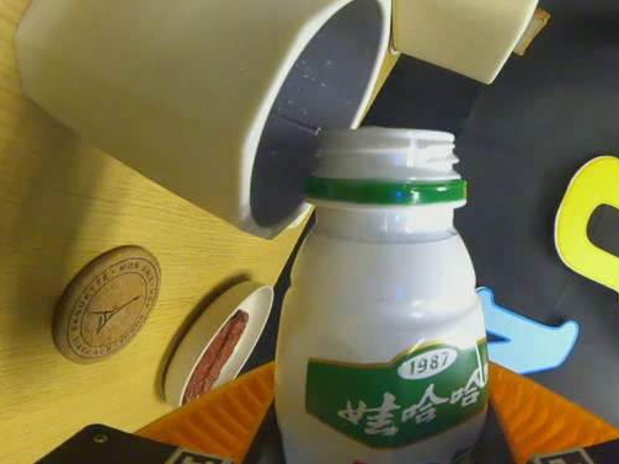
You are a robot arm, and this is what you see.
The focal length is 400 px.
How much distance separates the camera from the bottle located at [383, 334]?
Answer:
8.2 cm.
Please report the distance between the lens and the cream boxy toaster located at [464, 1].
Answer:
37.1 cm.
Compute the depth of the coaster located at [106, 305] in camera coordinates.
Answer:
24.9 cm.
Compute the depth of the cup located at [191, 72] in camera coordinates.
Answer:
8.5 cm.
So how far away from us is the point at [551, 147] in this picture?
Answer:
73.0 cm.
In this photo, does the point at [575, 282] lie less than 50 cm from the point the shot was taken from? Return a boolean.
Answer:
False
